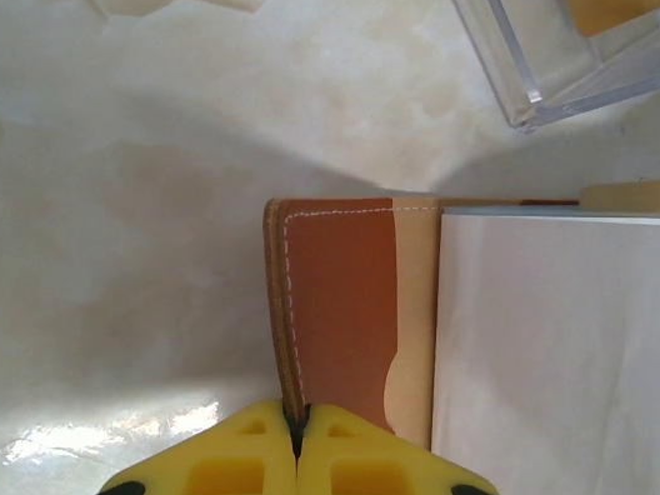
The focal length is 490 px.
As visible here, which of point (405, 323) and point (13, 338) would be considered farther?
point (405, 323)

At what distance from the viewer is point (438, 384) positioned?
0.139m

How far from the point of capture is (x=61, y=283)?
11.2 cm

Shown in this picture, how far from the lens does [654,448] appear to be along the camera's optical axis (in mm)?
87

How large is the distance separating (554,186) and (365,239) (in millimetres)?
66

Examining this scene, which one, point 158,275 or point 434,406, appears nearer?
point 158,275

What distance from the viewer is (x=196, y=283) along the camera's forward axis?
0.122 meters

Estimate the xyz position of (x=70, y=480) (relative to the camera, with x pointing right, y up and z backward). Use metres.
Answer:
(-0.065, -0.059, -0.118)

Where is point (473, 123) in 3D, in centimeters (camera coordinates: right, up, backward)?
(4.0, 3.5, -14.2)

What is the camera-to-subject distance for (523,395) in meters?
0.110

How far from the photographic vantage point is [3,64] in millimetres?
102

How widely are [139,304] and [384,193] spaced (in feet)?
0.231

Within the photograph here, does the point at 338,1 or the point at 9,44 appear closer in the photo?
the point at 9,44

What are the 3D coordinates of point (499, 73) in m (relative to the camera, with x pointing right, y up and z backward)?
(0.048, 0.049, -0.143)

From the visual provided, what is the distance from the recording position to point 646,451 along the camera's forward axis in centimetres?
8.7

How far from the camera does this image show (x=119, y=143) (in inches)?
4.42

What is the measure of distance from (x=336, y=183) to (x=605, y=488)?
87 millimetres

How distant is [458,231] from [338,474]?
78mm

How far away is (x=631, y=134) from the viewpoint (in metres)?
0.161

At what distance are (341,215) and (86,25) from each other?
0.242 feet
